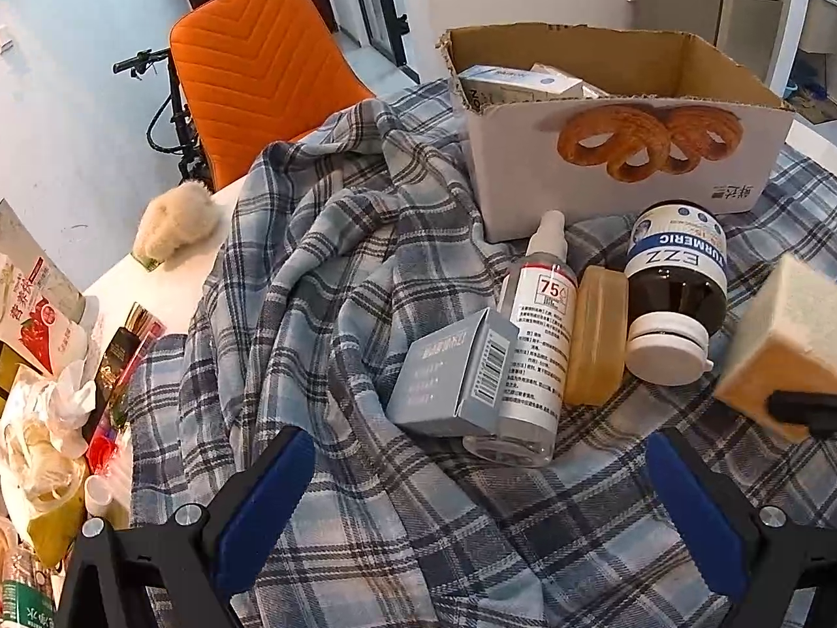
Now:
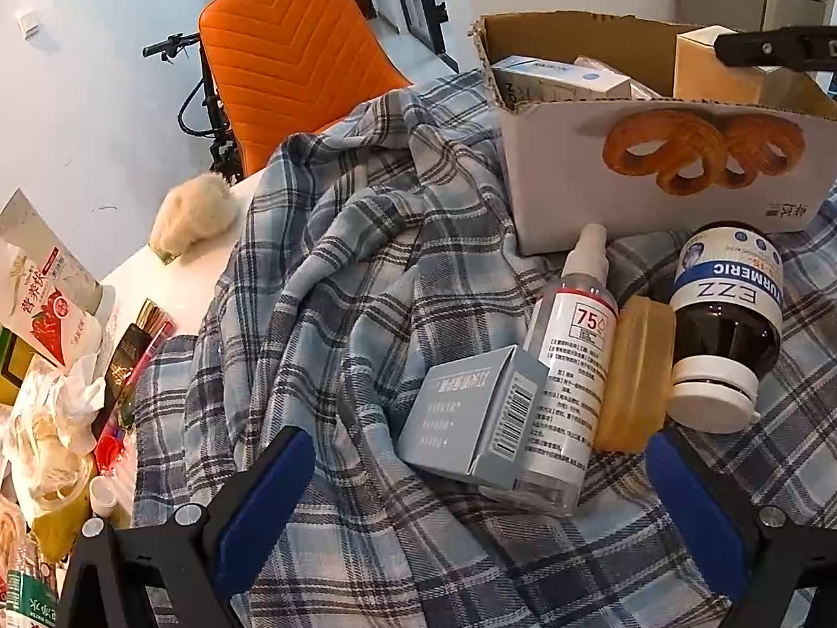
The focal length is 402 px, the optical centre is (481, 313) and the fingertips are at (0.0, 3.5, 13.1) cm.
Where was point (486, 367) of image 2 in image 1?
[463, 329]
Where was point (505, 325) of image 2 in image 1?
[477, 304]
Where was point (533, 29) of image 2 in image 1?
[494, 40]
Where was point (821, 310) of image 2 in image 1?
[768, 278]
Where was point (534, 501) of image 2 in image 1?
[514, 450]
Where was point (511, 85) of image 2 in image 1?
[475, 92]
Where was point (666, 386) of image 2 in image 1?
[623, 342]
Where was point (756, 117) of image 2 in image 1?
[694, 109]
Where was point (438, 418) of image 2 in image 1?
[423, 379]
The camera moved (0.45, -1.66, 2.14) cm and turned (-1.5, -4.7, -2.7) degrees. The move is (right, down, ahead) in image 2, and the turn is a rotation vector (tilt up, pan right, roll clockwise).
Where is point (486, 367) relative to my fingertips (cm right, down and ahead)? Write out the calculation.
Same point in image 1: (463, 329)
Lens distortion: small
Corrected for the turn = (463, 329) rotated by (1.5, 4.7, 2.7) degrees = (496, 318)
Shift in y = 318 - 367 = -49 px
Pixels from centre = 318 - 313 = 5 px
Depth = (focal length * move down - pixels from centre * move ahead) / shift = (402 * (-1.66) - 5 * 2.14) / (-49) = (-667.32 - 10.7) / (-49) = -678.02 / (-49) = 13.8 cm
Right of the camera = (x - centre x) * depth / focal length = (486 - 481) * 13.8 / 402 = 0.2 cm
Down from the camera = (y - centre y) * depth / focal length = (367 - 313) * 13.8 / 402 = 1.9 cm
Offset = (right, down, depth) - fingertips = (0.2, 1.9, 13.8) - (0.0, 3.5, 13.1) = (0.2, -1.6, 0.7) cm
Between the fingers? maybe
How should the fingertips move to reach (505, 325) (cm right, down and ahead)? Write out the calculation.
Same point in image 1: (477, 304)
Lens distortion: small
Corrected for the turn = (477, 304) rotated by (1.5, 4.7, 2.7) degrees = (511, 294)
Shift in y = 294 - 325 = -31 px
Pixels from centre = 294 - 313 = -19 px
Depth = (focal length * move down - pixels from centre * move ahead) / shift = (402 * (-1.66) - (-19) * 2.14) / (-31) = (-667.32 - (-40.66)) / (-31) = -626.66 / (-31) = 20.2 cm
Right of the camera = (x - centre x) * depth / focal length = (505 - 481) * 20.2 / 402 = 1.2 cm
Down from the camera = (y - centre y) * depth / focal length = (325 - 313) * 20.2 / 402 = 0.6 cm
Offset = (right, down, depth) - fingertips = (1.2, 0.6, 20.2) - (0.0, 3.5, 13.1) = (1.2, -2.9, 7.1) cm
Between the fingers? no
